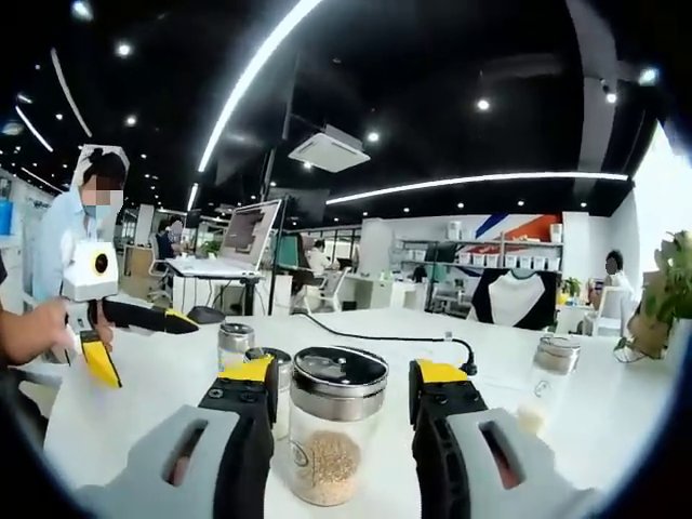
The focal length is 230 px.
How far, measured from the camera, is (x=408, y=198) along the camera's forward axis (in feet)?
17.681

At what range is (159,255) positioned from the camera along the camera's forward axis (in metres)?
2.669

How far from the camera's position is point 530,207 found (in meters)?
3.653

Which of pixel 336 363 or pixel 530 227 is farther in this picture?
pixel 530 227

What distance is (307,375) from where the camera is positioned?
100 millimetres

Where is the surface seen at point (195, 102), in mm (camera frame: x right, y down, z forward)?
(-2181, -2307, 2211)

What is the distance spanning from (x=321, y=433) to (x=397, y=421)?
0.578ft

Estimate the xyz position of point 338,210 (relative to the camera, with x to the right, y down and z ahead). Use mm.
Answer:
(-128, -1360, 6283)

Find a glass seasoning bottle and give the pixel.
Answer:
(333, 438)

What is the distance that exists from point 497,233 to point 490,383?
5.196 m

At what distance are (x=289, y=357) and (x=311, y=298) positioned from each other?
2.129 metres

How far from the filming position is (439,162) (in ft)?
11.604

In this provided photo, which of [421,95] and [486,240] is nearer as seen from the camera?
[421,95]

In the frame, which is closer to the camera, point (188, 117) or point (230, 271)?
point (230, 271)

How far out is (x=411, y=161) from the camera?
146.47 inches

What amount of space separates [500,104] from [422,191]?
321.3 cm

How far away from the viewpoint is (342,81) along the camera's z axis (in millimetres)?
2084

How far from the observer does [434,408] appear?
2.39 inches
